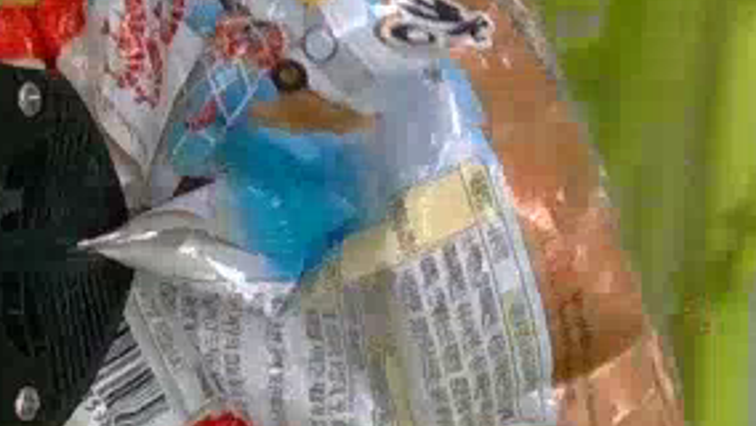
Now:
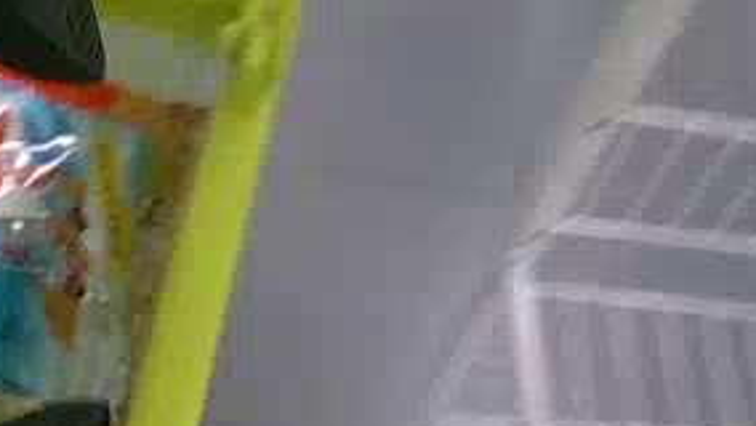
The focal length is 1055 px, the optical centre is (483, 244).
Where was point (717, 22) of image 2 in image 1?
out of view
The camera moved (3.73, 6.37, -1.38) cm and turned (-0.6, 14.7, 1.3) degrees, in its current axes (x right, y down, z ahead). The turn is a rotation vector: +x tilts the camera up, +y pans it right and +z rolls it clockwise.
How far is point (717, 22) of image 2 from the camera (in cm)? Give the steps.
In image 1: out of view, so can't triangulate
Depth ≈ 178.7 cm
